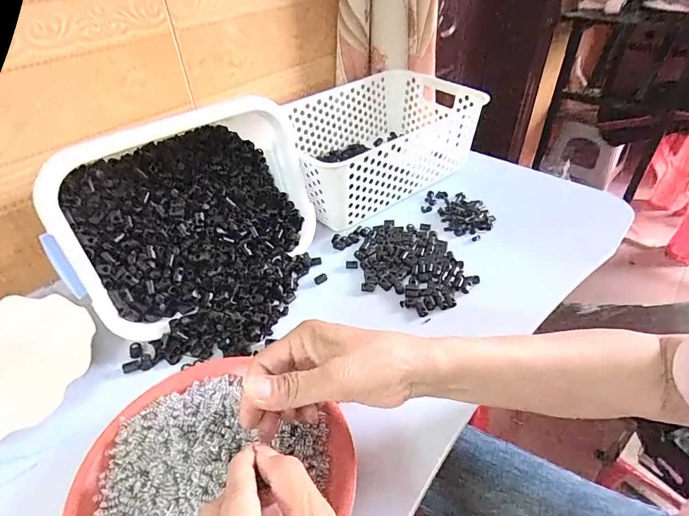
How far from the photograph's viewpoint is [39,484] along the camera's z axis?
31.8 centimetres

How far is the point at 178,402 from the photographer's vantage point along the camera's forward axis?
32.9cm

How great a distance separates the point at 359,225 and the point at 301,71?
294mm

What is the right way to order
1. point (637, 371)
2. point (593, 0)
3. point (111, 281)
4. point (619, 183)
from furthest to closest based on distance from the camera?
point (619, 183) → point (593, 0) → point (111, 281) → point (637, 371)

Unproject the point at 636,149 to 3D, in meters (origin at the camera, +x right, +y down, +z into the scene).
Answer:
(1.074, -0.398, 1.491)

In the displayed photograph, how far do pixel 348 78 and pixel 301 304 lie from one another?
0.449 meters

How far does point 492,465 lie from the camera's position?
1.409 feet

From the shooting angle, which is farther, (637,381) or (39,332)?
(39,332)

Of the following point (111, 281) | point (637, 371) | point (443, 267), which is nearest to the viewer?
point (637, 371)

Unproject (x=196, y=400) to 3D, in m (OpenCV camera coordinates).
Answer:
(-0.121, 0.117, 0.332)

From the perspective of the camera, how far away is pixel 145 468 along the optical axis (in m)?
0.295

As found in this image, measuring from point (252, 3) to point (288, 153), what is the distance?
0.750 feet

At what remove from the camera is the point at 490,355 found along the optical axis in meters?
0.294

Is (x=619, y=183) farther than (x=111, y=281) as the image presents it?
Yes

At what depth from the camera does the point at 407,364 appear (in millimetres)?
270

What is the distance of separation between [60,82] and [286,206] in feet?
0.857

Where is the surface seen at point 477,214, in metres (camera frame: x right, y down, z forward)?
(0.183, -0.060, 0.557)

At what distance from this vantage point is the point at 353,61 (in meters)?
0.678

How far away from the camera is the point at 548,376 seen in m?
0.304

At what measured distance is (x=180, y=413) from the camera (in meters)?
0.320

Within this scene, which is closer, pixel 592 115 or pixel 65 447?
pixel 65 447

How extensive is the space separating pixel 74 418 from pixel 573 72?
1.651 metres

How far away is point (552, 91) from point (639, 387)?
1338 millimetres
